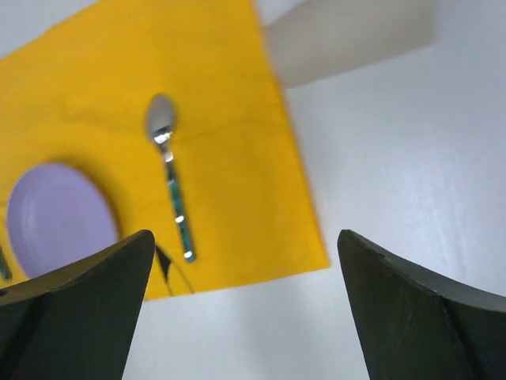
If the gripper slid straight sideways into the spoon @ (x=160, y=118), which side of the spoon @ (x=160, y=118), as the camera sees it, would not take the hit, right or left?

Left

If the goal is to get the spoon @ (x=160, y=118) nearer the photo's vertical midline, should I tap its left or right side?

Left

